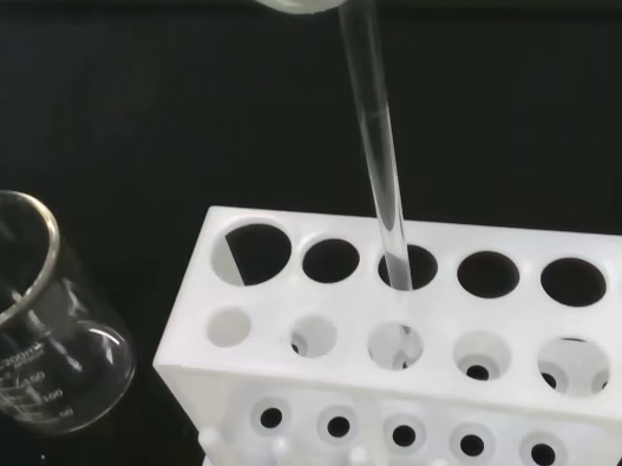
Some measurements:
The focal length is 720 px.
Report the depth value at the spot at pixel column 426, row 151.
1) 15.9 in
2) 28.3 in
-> 1) 15.9 in
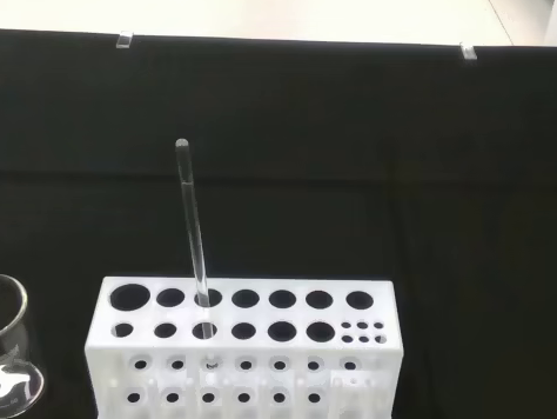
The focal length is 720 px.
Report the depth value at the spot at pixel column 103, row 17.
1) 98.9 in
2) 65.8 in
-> 1) 98.9 in
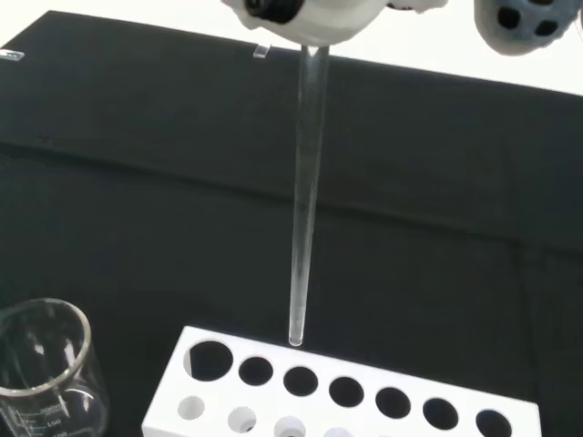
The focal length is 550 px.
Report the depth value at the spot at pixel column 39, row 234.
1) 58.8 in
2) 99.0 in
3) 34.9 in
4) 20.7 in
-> 4) 20.7 in
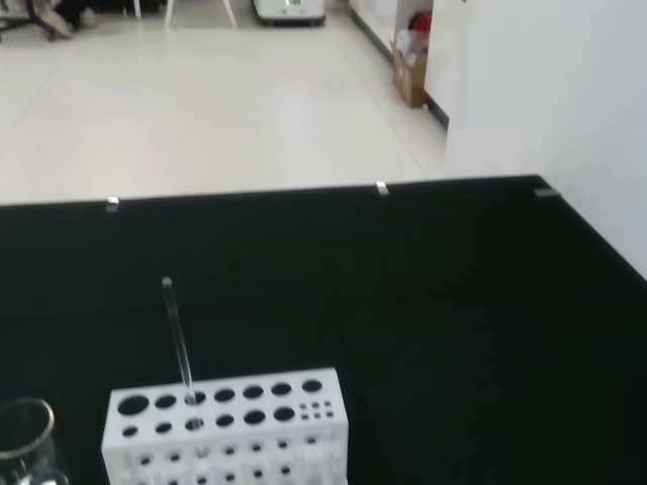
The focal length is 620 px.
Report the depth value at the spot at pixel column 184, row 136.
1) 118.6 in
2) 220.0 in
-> 1) 118.6 in
